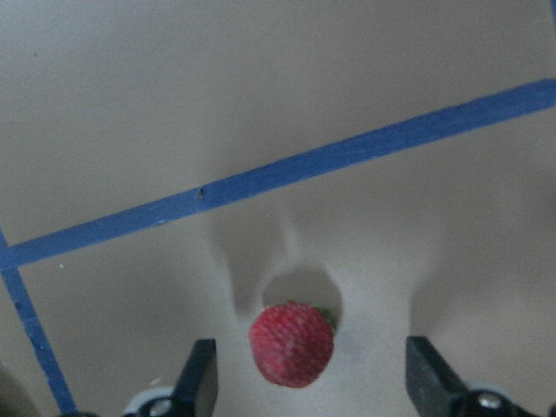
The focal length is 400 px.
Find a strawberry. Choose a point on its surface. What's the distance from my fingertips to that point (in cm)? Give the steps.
Where the fingertips would meet: at (309, 355), depth ≈ 16.0 cm
Strawberry: at (290, 334), depth ≈ 14.9 cm
Forward = object depth − fingertip depth = 14.9 − 16.0 = -1.1 cm
Right of the fingertips ≈ -0.8 cm
Down from the fingertips ≈ -1.2 cm
Total distance = √(forward² + right² + down²) = √((-1.1)² + (-0.8)² + (-1.2)²) = 1.8 cm
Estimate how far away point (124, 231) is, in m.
0.169
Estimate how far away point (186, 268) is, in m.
0.168
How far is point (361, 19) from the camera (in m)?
0.138
